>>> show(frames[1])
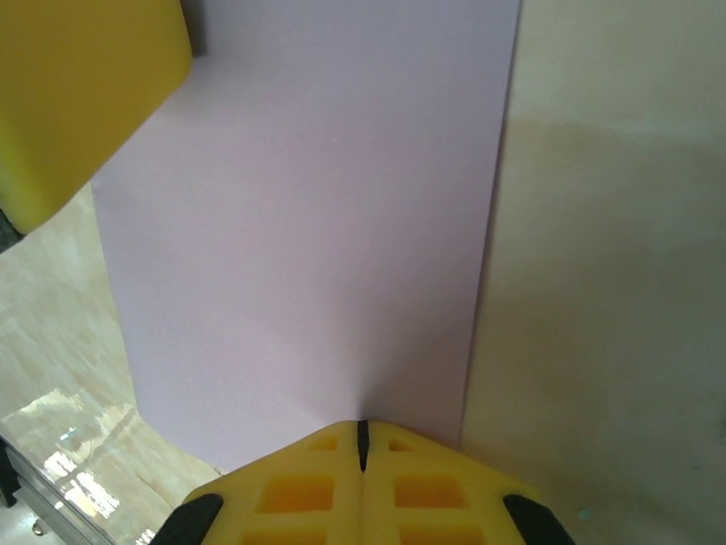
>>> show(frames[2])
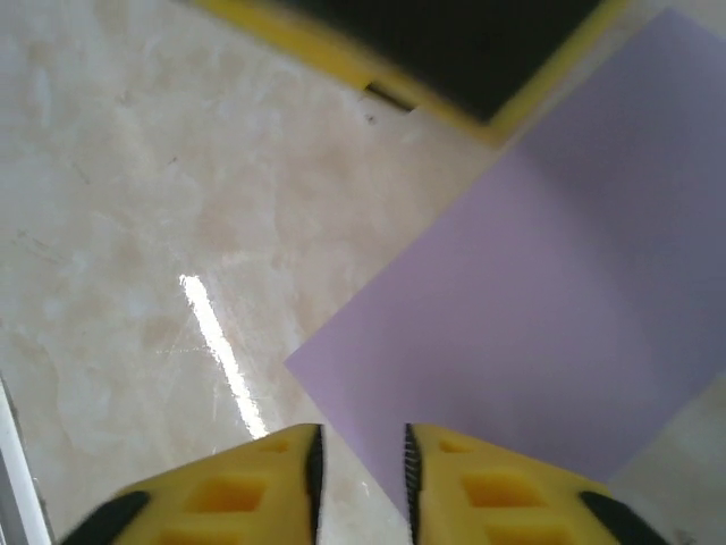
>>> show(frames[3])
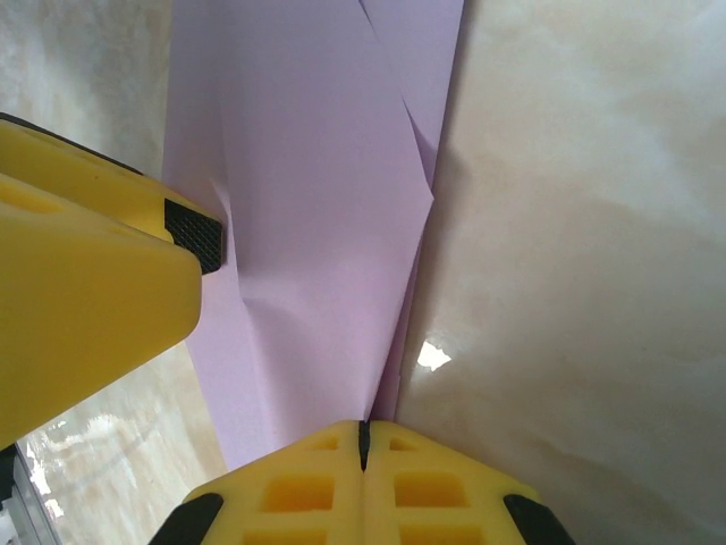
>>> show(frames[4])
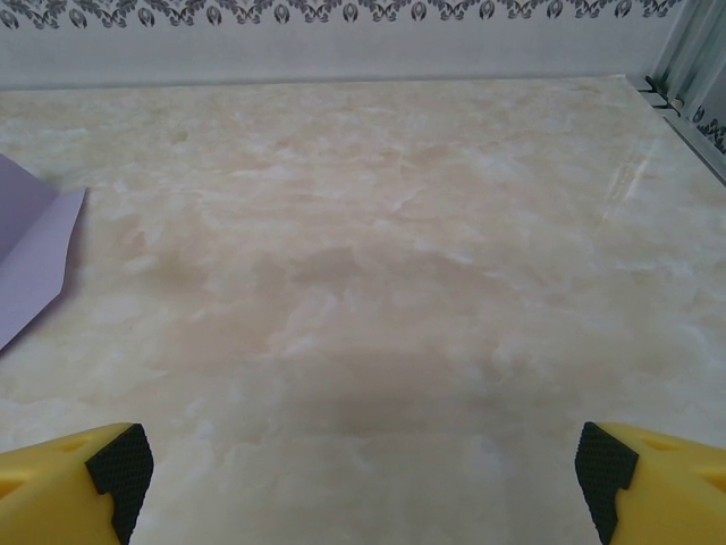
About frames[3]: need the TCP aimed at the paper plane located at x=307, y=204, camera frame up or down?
Up

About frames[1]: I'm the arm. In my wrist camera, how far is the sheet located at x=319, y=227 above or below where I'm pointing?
Up 46 millimetres

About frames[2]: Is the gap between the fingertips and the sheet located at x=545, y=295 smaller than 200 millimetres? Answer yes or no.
Yes

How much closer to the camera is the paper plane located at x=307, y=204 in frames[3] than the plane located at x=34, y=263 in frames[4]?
148 millimetres

